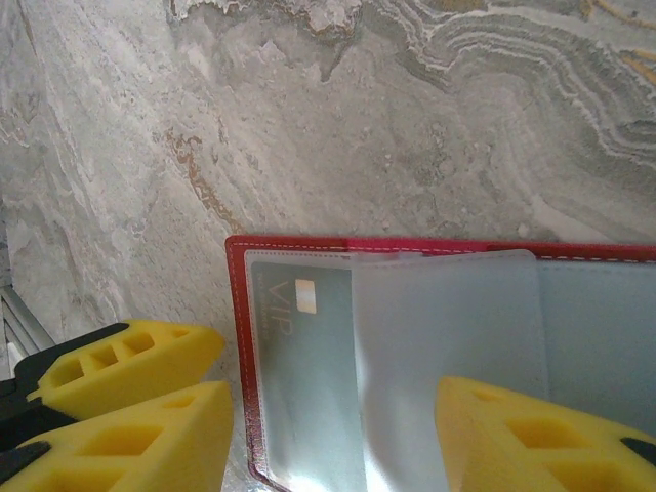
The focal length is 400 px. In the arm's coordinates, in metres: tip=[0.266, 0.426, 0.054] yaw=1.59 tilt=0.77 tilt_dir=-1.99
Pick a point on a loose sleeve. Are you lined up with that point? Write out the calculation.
Loose sleeve: pixel (441, 318)
Spot straight below the gripper: (408, 352)
Error right in the picture ≈ 0.009 m
Error up in the picture ≈ 0.012 m
Picture right, in the arm's axes = (cos(yaw), sin(yaw)) = (cos(1.59), sin(1.59)) = (-0.019, 1.000)
Picture up, in the arm's axes = (-sin(yaw), cos(yaw)) = (-1.000, -0.019)
Move = error right × picture right + error up × picture up = 0.009 × (-0.019, 1.000) + 0.012 × (-1.000, -0.019) = (-0.012, 0.009) m
New position = tip + move = (0.266, 0.426) + (-0.012, 0.009) = (0.254, 0.435) m
Length of the move = √((-0.012)² + 0.009²) = 0.015 m
Lined up (within 0.02 m)? 0.015 < 0.02, so yes
